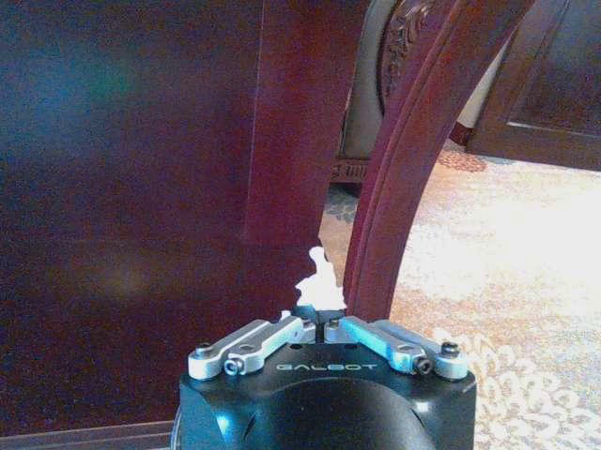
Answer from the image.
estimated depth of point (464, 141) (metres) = 1.82
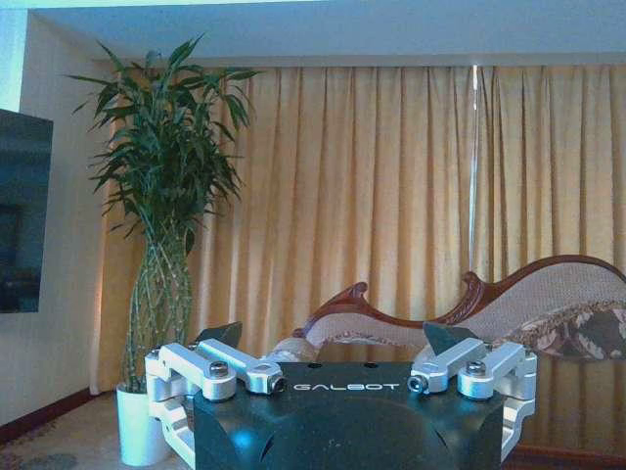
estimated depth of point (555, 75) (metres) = 2.49
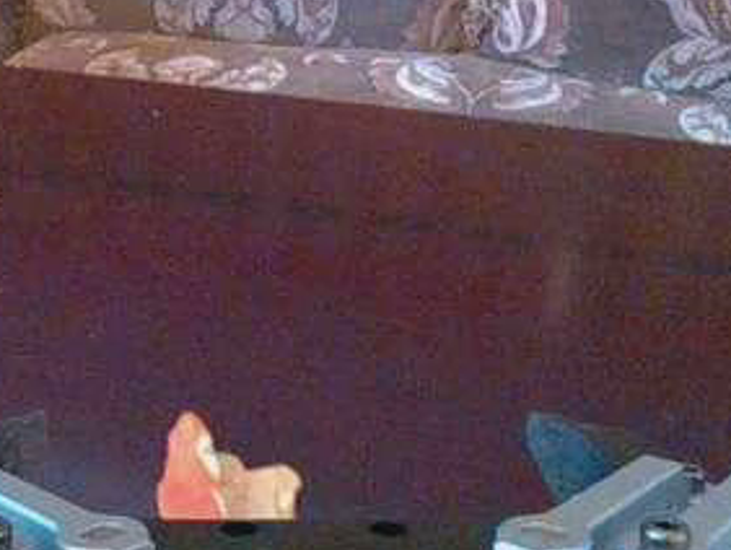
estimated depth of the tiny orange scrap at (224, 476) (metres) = 0.23
